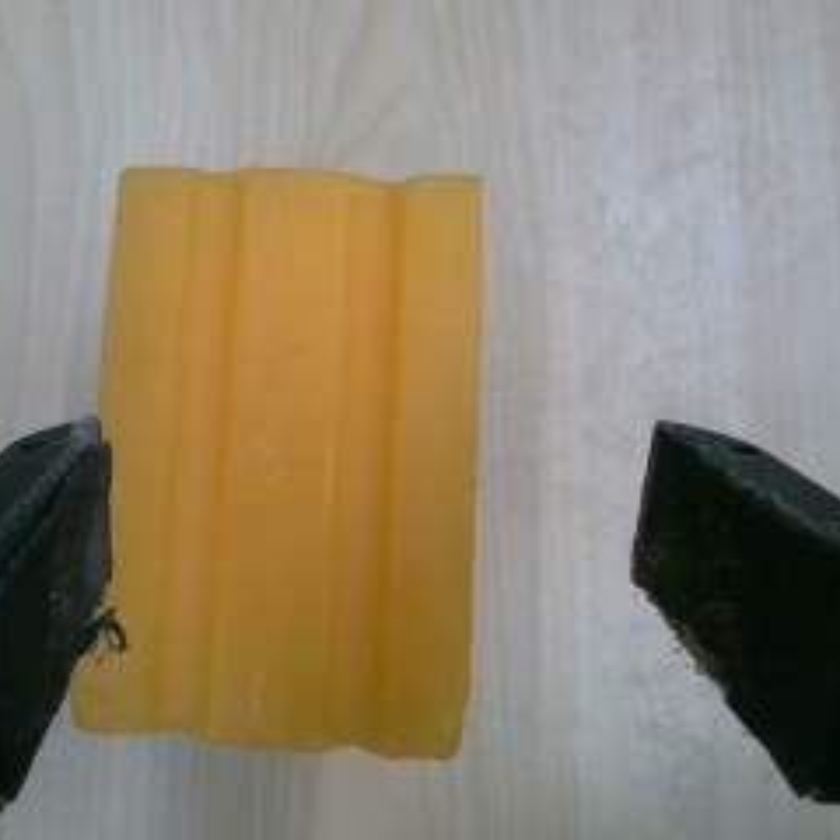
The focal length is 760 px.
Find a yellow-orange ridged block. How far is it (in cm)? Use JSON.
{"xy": [295, 306], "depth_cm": 14.1}
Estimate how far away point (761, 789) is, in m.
0.203
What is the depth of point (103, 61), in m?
0.247
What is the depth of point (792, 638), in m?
0.072
